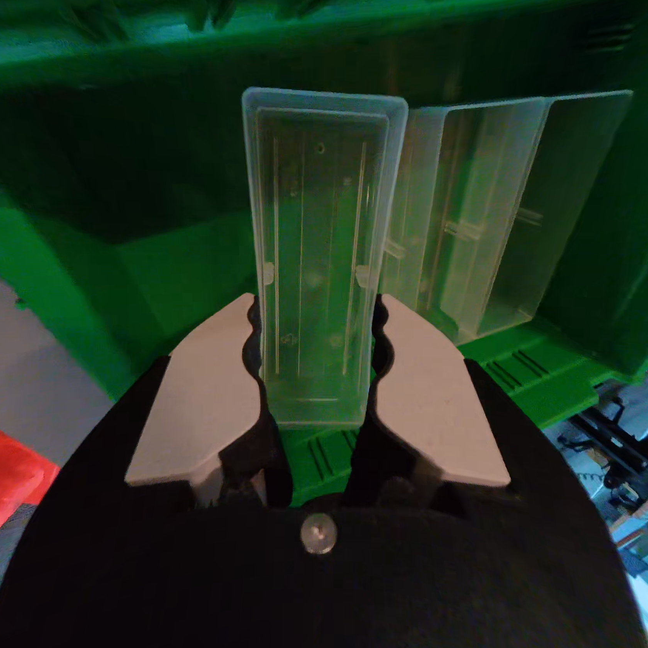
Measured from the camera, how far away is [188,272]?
0.523 feet

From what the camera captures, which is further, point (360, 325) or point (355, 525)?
point (360, 325)

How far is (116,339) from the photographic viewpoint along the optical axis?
12.1 cm

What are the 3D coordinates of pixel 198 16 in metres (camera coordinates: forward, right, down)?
(0.069, -0.028, -0.070)

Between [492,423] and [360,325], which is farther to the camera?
[360,325]

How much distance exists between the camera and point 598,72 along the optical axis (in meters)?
0.17

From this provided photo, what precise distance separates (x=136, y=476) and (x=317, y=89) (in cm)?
15.7

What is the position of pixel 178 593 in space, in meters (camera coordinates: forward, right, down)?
(0.044, -0.020, 0.037)

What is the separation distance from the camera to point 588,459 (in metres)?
3.38

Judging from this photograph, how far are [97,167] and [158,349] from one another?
0.278ft

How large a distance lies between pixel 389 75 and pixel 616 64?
121 millimetres

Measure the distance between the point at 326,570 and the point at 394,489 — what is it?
0.063 ft

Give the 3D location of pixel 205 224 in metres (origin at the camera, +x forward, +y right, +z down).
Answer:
(0.150, -0.058, -0.049)

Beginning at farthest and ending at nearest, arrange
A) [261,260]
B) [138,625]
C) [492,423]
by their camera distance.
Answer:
[261,260] > [492,423] > [138,625]

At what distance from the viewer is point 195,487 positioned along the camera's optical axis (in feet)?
0.20

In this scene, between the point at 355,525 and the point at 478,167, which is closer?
the point at 355,525

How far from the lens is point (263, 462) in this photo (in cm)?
7.7

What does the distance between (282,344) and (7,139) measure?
0.368 feet

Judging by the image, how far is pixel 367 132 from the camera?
0.371ft

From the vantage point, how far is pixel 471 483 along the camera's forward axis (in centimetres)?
6.2

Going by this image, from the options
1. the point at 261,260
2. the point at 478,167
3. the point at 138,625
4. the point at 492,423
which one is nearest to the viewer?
the point at 138,625

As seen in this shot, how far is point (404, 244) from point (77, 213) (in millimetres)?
157

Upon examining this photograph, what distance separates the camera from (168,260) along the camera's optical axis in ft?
0.50
